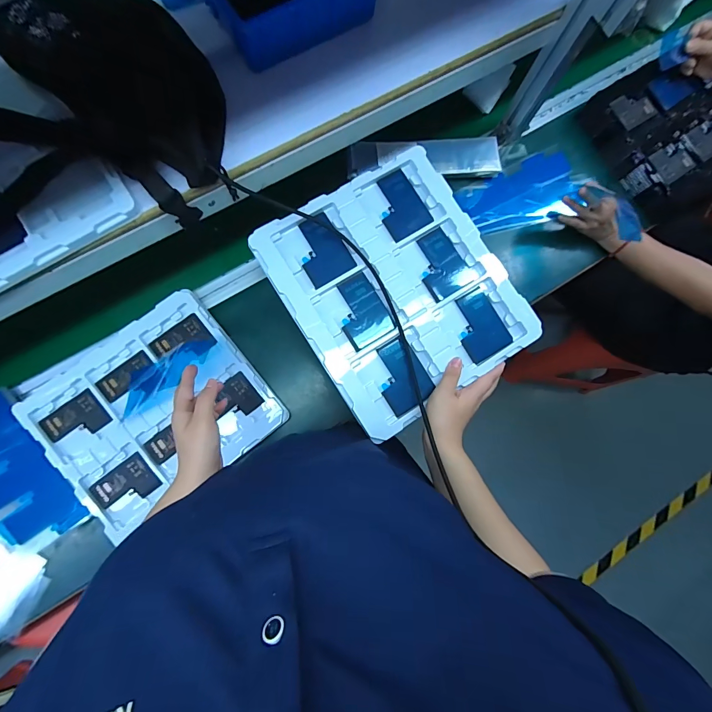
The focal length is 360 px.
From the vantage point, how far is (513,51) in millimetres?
525

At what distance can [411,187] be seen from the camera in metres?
0.506

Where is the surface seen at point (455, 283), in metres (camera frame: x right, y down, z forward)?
(0.137, -0.100, 0.490)

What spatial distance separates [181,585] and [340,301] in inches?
13.73

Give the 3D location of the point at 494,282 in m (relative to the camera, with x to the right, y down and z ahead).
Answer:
(0.190, -0.101, 0.489)

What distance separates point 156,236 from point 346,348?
27.4 cm

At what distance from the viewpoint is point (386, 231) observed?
491 millimetres

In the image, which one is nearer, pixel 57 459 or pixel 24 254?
pixel 24 254

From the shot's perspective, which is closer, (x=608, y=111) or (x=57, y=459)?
(x=57, y=459)

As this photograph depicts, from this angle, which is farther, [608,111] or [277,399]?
[608,111]

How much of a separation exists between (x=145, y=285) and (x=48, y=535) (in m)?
0.412

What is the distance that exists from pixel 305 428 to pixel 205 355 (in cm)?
20.7

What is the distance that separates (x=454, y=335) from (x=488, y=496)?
8.05 inches

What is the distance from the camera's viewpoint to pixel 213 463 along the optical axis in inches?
15.72

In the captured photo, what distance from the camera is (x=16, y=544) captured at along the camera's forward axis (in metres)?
0.522

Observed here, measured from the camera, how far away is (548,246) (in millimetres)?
733

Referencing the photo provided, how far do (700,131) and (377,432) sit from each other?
887mm

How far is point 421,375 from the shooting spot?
47.3 centimetres

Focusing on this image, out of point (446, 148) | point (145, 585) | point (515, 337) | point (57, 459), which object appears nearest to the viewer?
point (145, 585)

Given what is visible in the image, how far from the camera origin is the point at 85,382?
565mm

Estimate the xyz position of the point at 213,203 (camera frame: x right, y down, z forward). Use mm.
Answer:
(-181, -194, 454)

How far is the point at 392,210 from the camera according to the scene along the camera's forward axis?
498mm

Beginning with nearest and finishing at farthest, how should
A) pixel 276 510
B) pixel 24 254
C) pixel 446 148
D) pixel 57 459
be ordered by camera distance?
pixel 276 510, pixel 24 254, pixel 57 459, pixel 446 148
